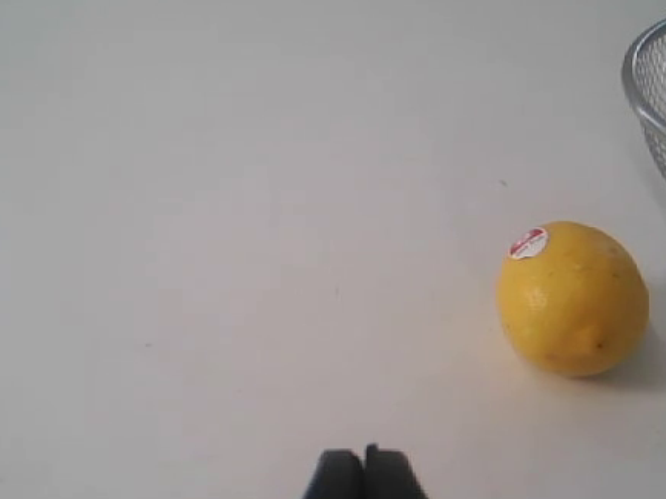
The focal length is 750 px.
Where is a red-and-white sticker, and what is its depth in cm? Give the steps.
Location: (533, 241)
Edge pixels: (514, 259), (545, 232)
Span in the image = sqrt((545 - 514)^2 + (259 - 232)^2) = 41 px
True span: about 1.6 cm
Distance from the camera = focal length * true span / span in the image = 750 * 1.6 / 41 = 29.3 cm
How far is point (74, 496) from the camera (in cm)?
26.1
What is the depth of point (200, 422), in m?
0.285
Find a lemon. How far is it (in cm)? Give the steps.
Location: (571, 284)
Edge pixels: (573, 223), (573, 375)
Span in the image = 375 - 223 = 152 px
True span: about 5.8 cm
Distance from the camera = focal length * true span / span in the image = 750 * 5.8 / 152 = 28.6 cm
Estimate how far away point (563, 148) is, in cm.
42.8
